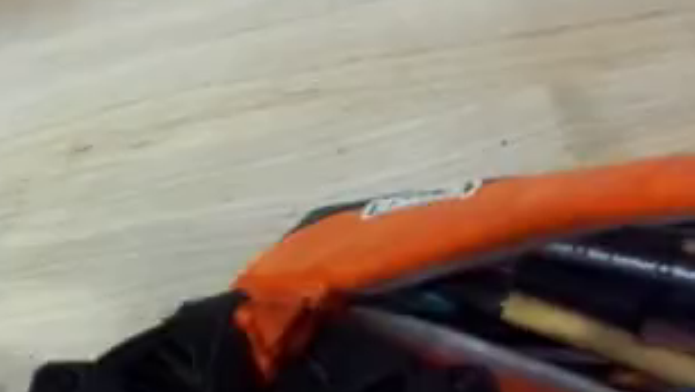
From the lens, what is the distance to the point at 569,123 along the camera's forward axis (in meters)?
0.305

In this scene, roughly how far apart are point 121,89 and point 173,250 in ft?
0.255

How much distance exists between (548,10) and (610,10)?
20 mm

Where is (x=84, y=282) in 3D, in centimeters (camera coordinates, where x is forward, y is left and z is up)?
(34.8, 11.4, -3.7)

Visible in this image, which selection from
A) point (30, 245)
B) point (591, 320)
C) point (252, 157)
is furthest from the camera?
point (30, 245)

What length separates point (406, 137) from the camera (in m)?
0.321

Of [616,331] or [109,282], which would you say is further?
[109,282]

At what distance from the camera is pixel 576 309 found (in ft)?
0.717

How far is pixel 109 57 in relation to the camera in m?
0.366

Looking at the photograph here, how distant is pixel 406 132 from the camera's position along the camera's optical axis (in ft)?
1.053

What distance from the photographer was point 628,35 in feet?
1.003

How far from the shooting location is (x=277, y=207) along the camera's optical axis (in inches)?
12.98

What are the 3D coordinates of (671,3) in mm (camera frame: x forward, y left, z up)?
(304, -110, 65)

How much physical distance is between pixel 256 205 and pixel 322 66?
61mm

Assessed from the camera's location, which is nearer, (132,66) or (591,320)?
(591,320)

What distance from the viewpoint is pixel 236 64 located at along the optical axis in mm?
346

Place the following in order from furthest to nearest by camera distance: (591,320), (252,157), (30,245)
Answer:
(30,245) → (252,157) → (591,320)

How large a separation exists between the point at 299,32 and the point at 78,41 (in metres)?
0.107

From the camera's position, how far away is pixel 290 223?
32.7cm

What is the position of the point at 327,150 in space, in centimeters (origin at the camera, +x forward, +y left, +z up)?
(32.8, 0.9, 1.8)

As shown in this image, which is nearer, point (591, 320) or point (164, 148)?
point (591, 320)

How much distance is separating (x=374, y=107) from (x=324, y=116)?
0.020 m

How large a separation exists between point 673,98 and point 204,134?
0.176 m
